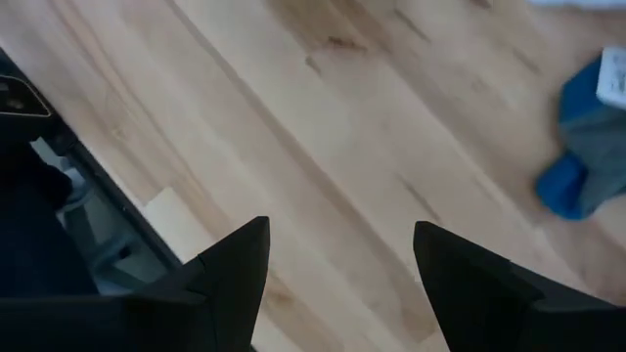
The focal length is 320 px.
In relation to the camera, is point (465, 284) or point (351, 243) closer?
point (465, 284)

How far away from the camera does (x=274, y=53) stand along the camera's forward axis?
243mm

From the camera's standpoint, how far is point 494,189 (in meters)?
0.23

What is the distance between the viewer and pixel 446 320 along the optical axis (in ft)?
0.28

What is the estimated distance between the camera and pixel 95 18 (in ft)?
0.86

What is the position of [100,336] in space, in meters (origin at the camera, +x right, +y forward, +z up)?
(-0.024, 0.036, -0.018)

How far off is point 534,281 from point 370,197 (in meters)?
0.17

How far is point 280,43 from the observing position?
0.24 m

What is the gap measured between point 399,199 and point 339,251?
0.198 ft

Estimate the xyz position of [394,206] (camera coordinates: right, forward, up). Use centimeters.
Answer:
(6.0, 23.7, -2.2)

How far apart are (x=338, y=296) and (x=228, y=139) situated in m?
0.15

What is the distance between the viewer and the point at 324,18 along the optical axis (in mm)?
235

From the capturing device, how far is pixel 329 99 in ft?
0.78

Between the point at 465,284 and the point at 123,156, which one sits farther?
the point at 123,156

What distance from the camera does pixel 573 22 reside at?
0.21m

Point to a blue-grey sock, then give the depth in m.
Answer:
[587,155], 0.199 m

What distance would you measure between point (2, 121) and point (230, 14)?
0.599 ft

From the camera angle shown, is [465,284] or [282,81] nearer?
[465,284]
